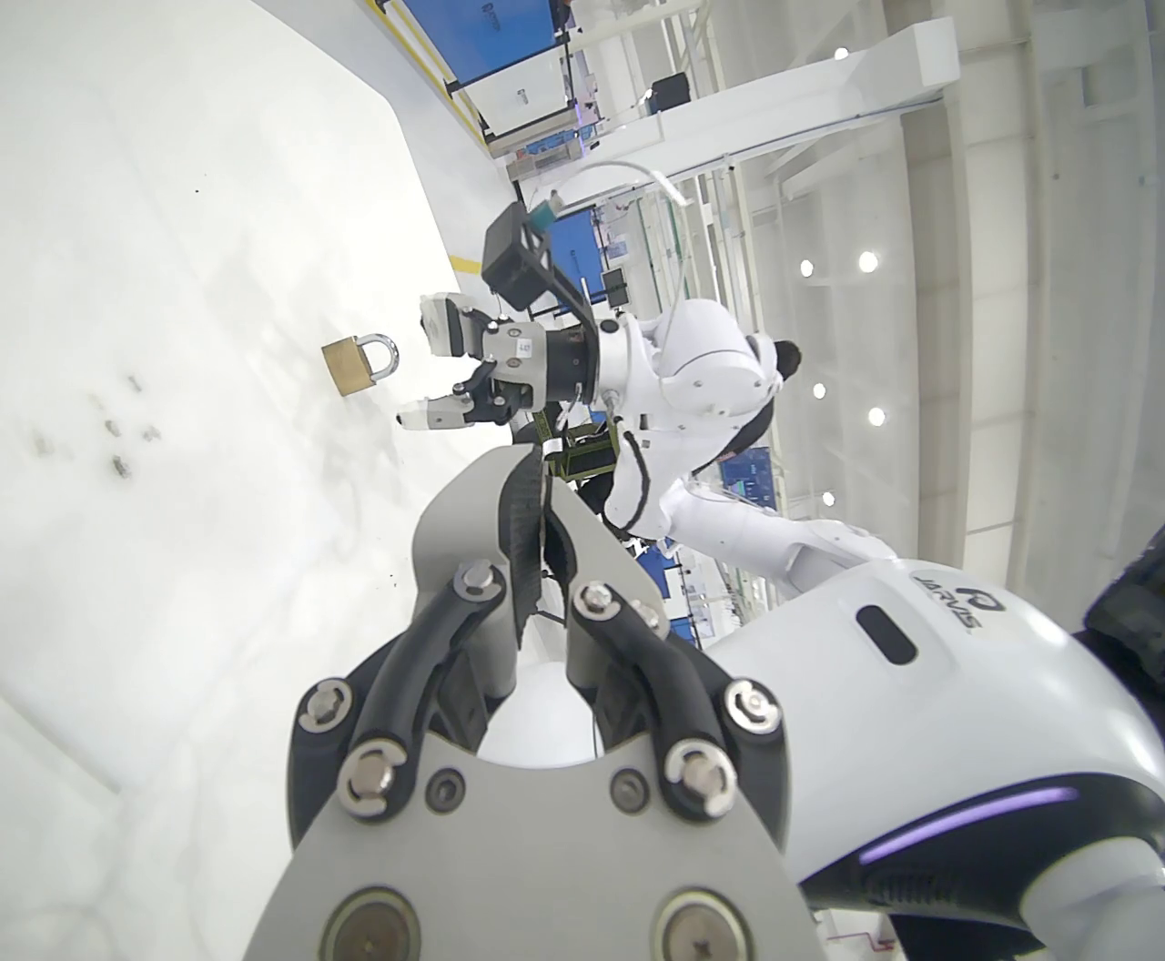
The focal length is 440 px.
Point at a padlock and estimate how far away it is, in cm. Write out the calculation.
Position in the image: (351, 363)
Endpoints: (355, 336), (372, 386)
Apparent span = √((372 − 355)² + (386 − 336)²) = 53 px
Real span ≈ 4.3 cm
Distance from the camera = focal length × real span / apparent span = 440 × 4.3 / 53 = 35.7 cm
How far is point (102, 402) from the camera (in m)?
0.19
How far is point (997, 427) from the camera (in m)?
3.24
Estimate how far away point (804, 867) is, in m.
0.30
